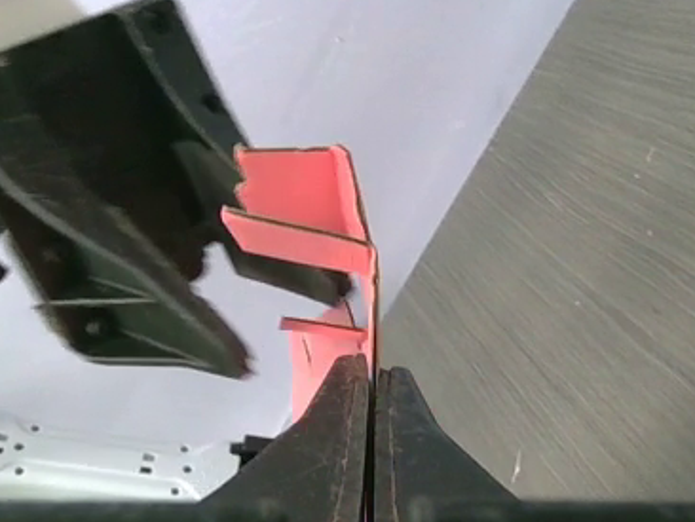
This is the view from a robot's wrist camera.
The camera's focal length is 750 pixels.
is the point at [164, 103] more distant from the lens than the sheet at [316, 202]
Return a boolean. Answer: True
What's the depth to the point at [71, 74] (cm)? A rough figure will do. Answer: 25 centimeters
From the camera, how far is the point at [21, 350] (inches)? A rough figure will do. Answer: 32 inches
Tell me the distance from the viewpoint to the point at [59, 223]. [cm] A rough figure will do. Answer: 22 centimeters
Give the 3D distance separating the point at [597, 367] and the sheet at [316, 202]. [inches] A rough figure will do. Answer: 15 inches
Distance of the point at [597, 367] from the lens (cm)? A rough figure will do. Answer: 48 centimeters
